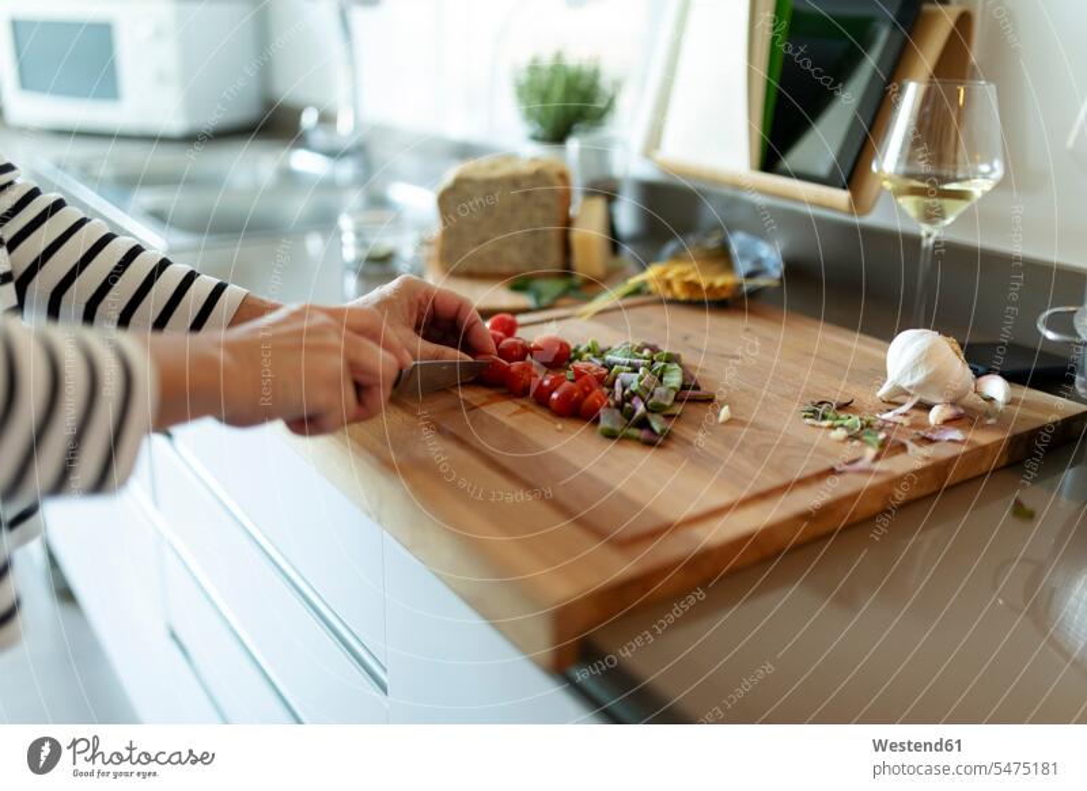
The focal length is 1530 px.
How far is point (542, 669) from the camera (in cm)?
87.4
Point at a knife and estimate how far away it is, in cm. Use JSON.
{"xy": [435, 375], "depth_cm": 105.5}
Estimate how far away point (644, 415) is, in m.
1.015
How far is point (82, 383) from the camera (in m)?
0.815
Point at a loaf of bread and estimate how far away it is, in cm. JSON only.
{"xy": [504, 216], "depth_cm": 137.2}
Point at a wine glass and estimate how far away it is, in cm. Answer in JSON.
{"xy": [940, 159], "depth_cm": 112.5}
